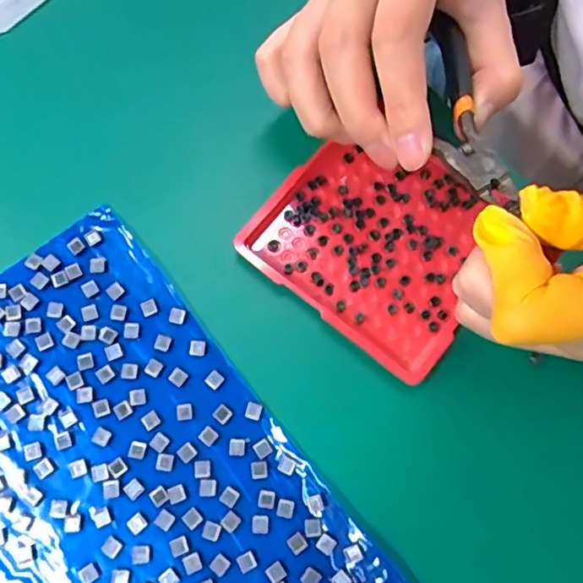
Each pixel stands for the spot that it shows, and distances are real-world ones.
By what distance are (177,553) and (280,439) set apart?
58 mm

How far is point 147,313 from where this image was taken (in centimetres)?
24.6

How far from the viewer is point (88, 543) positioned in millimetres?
222

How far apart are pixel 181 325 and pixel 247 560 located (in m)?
0.10

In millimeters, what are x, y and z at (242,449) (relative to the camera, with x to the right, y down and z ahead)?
(-20, 64, 232)

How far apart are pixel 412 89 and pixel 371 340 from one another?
0.10 m

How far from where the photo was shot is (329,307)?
0.821 ft

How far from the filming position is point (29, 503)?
0.23 meters

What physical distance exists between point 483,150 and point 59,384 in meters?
0.19

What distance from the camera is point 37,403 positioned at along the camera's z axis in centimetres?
23.6

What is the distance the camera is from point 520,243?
17.1 cm

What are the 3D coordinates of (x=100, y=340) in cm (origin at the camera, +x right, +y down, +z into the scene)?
(-8.2, 2.1, 24.3)

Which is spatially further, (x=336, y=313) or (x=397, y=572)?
(x=336, y=313)

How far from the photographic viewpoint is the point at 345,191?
0.866 ft

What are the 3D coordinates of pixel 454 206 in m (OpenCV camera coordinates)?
(0.076, -0.039, 0.263)

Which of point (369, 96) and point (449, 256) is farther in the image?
point (449, 256)

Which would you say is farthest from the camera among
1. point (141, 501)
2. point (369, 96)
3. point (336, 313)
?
point (336, 313)

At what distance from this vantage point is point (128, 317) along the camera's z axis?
246 millimetres

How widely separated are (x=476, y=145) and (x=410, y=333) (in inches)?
3.44

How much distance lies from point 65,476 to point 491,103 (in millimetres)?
220

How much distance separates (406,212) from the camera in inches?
10.36

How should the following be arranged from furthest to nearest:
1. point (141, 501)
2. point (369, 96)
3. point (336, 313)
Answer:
point (336, 313) → point (141, 501) → point (369, 96)

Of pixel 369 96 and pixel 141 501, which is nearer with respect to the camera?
pixel 369 96
